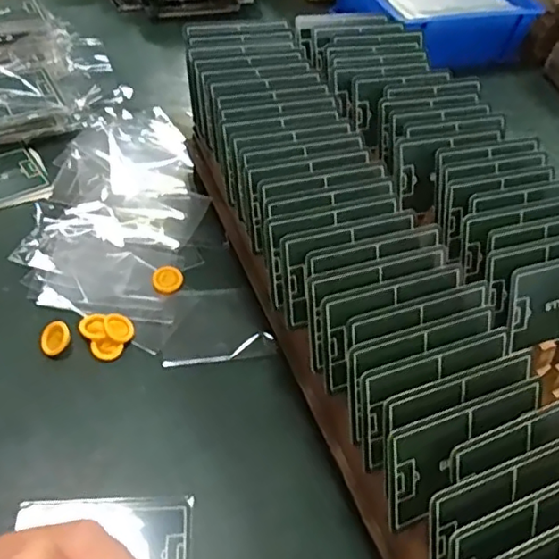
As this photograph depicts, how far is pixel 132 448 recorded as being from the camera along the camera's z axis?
0.328m

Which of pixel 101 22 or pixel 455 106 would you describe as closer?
pixel 455 106

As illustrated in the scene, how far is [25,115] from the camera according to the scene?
1.504ft

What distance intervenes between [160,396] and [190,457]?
4.2 centimetres

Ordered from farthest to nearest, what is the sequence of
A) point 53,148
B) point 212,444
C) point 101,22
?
point 101,22 > point 53,148 > point 212,444

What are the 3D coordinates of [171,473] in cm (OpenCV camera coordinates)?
(-6.1, 10.9, 32.2)

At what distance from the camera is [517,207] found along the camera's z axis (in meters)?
0.340

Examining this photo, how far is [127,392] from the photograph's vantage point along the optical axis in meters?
0.348

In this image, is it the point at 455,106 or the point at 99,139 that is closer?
the point at 455,106

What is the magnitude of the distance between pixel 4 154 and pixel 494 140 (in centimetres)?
36.5

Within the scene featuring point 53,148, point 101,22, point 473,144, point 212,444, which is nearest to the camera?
point 212,444

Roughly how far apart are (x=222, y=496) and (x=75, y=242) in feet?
0.665

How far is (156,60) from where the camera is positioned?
1.843 ft

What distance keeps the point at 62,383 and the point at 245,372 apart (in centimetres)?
11.0

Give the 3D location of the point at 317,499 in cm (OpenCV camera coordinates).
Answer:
(2.2, 12.5, 32.8)

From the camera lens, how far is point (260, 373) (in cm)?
36.8

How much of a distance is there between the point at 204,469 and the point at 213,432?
0.023 metres

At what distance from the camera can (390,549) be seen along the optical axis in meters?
0.295

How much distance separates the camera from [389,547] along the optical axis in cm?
29.6

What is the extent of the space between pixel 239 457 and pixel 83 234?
194 mm

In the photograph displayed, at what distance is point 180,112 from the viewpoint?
0.533 meters

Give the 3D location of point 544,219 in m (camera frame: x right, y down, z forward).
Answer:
(0.156, -0.035, 0.338)

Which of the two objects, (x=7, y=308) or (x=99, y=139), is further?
(x=99, y=139)
